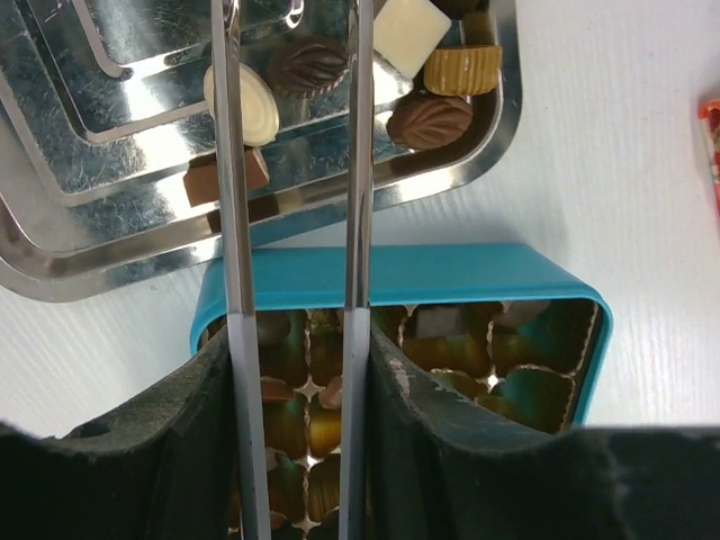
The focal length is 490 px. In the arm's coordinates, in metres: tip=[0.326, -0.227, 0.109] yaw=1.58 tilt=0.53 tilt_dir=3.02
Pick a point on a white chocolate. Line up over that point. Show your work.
White chocolate: pixel (413, 25)
Going straight down, the gripper lands at: (287, 239)
Gap right in the picture ≈ 0.051 m
Gap up in the picture ≈ 0.094 m
Picture right, in the arm's axes = (cos(yaw), sin(yaw)) = (cos(1.58), sin(1.58)) = (-0.009, 1.000)
Picture up, in the arm's axes = (-sin(yaw), cos(yaw)) = (-1.000, -0.009)
Move = gap right × picture right + gap up × picture up = 0.051 × (-0.009, 1.000) + 0.094 × (-1.000, -0.009) = (-0.094, 0.050) m
Goal = tip + move = (0.326, -0.227) + (-0.094, 0.050) = (0.232, -0.177) m
Length of the move = √((-0.094)² + 0.050²) = 0.106 m
Lined up before moving (within 0.02 m)? 0.106 ≥ 0.02, so no
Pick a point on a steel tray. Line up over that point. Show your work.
Steel tray: pixel (52, 137)
Going straight down, the gripper lands at: (287, 239)
Gap right in the picture ≈ -0.103 m
Gap up in the picture ≈ 0.051 m
Picture right, in the arm's axes = (cos(yaw), sin(yaw)) = (cos(1.58), sin(1.58)) = (-0.009, 1.000)
Picture up, in the arm's axes = (-sin(yaw), cos(yaw)) = (-1.000, -0.009)
Move = gap right × picture right + gap up × picture up = -0.103 × (-0.009, 1.000) + 0.051 × (-1.000, -0.009) = (-0.050, -0.103) m
Goal = tip + move = (0.326, -0.227) + (-0.050, -0.103) = (0.276, -0.330) m
Length of the move = √((-0.050)² + (-0.103)²) = 0.114 m
Lined up before moving (within 0.02 m)? 0.114 ≥ 0.02, so no
